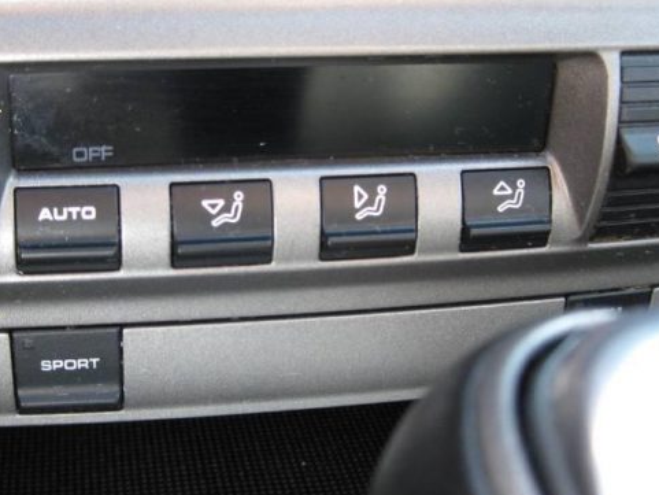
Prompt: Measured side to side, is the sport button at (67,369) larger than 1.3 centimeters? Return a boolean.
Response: True

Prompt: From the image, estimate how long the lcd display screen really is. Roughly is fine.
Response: 12 centimeters

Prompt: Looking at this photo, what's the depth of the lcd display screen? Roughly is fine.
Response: 38 centimeters

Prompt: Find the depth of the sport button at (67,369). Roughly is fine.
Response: 39 centimeters

